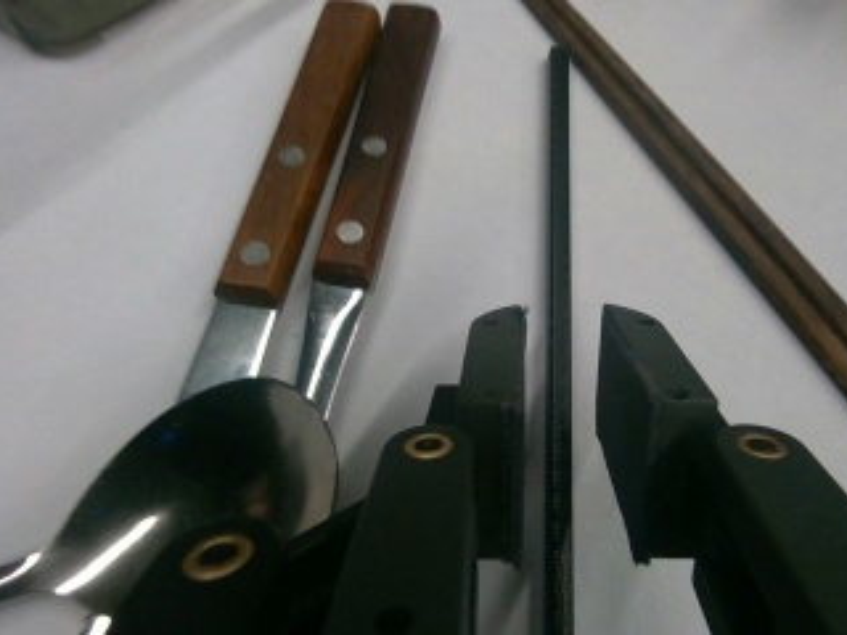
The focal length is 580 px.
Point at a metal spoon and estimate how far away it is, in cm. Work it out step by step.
Pixel: (228, 464)
Opposite edges: (34, 592), (320, 419)
Span in pixels = sqrt((320 - 34)^2 + (592 - 419)^2) = 334 px
Real span: about 5.3 cm
Distance from the camera = focal length * real span / span in pixels = 580 * 5.3 / 334 = 9.2 cm
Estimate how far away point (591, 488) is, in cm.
11.7
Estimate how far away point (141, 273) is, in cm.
12.7
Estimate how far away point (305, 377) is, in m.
0.115
